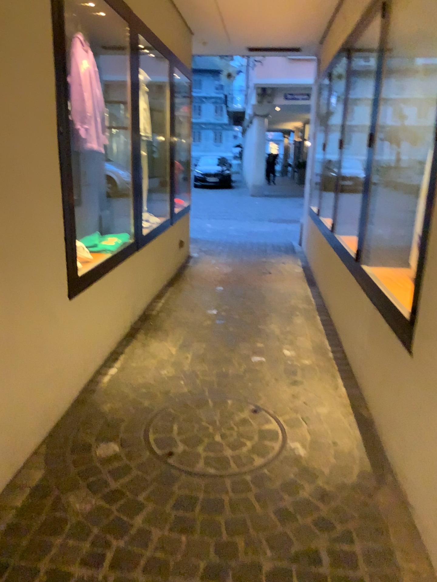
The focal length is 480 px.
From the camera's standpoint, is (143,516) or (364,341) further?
(364,341)

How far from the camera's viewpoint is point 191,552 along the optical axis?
1.54 meters

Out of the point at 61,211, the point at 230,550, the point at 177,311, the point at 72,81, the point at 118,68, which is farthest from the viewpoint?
the point at 177,311

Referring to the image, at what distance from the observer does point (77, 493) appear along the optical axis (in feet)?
5.96

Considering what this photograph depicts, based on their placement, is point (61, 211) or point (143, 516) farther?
point (61, 211)

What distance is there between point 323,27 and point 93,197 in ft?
9.88

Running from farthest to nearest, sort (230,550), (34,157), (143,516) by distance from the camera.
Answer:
(34,157)
(143,516)
(230,550)

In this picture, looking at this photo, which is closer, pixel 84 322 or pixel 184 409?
pixel 184 409

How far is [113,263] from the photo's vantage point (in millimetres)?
3164

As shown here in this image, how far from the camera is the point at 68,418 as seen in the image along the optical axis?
233cm

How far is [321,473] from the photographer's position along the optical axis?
1.97m

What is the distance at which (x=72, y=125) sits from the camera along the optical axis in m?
2.96

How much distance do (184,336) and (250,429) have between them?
1.25 metres

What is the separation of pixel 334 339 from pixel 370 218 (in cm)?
89

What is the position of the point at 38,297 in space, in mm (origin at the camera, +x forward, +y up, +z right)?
(2059, -57, -764)

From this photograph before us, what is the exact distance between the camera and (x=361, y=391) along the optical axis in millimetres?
2508

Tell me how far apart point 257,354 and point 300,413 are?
743 millimetres

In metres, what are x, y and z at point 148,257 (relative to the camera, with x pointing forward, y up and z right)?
(3.99, 0.23, -0.58)

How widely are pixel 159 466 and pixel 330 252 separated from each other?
2.05m

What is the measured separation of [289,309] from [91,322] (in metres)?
1.79

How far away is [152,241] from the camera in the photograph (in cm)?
411

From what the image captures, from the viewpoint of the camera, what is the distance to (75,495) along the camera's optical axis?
71.1 inches

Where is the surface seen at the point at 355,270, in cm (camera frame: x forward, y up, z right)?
(256, 7, 73)
